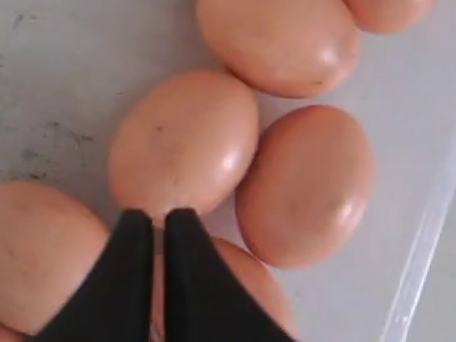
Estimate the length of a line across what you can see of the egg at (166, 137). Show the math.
Actual size ≈ 4.3 cm
Opposite edges: (122, 121), (247, 167)
Apparent size = √((247 − 122)² + (167 − 121)²) = 133 px
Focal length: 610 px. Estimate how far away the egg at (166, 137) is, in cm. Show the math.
Depth = focal length × actual size / apparent size = 610 × 4.3 / 133 = 19.7 cm
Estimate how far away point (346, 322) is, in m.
0.25
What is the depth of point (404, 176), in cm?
25.4
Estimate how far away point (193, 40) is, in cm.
23.8
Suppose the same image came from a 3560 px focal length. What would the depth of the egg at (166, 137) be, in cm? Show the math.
Depth = focal length × actual size / apparent size = 3560 × 4.3 / 133 = 115.1 cm
